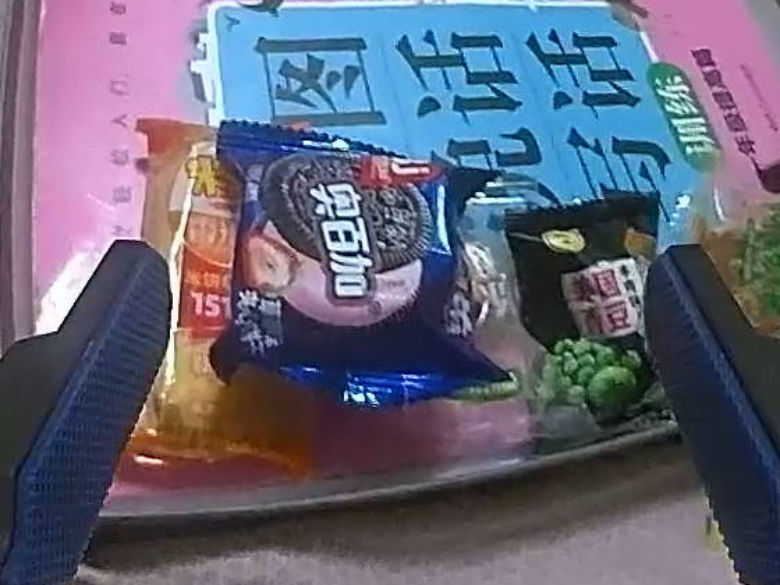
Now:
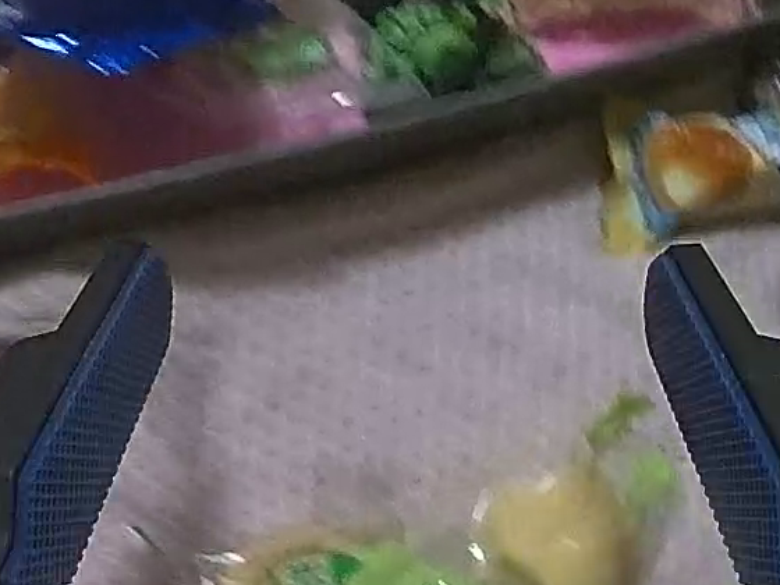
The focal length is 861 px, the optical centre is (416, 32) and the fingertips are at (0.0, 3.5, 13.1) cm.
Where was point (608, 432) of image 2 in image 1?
out of view
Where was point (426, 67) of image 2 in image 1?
[593, 395]
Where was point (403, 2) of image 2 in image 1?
[580, 337]
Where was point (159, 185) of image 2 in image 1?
[361, 485]
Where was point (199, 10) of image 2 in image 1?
[429, 355]
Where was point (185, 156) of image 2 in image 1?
[383, 456]
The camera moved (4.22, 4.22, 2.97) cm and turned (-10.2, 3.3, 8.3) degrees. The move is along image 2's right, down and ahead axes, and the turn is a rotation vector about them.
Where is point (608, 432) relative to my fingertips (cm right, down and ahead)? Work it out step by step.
In image 1: out of view, so can't triangulate
Estimated depth ≈ 16.2 cm
Right of the camera ≈ 4.0 cm
Down from the camera ≈ 8.3 cm
Offset = (right, down, depth) − fingertips = (4.0, 8.3, 16.2) − (0.0, 3.5, 13.1) = (4.0, 4.8, 3.1) cm
If I closed now, would that point be between the fingertips? no
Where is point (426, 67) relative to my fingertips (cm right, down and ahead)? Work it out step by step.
In image 1: (593, 395)
Lens distortion: too large to triangulate
Estimated depth ≈ 19.2 cm
Right of the camera = (x − centre x) × depth ÷ focal length = (426 − 416) × 19.2 ÷ 861 = 0.2 cm
Down from the camera = (y − centre y) × depth ÷ focal length = (67 − 32) × 19.2 ÷ 861 = 0.8 cm
Offset = (right, down, depth) − fingertips = (0.2, 0.8, 19.2) − (0.0, 3.5, 13.1) = (0.2, -2.7, 6.1) cm
If I closed now, would that point be between the fingertips? no
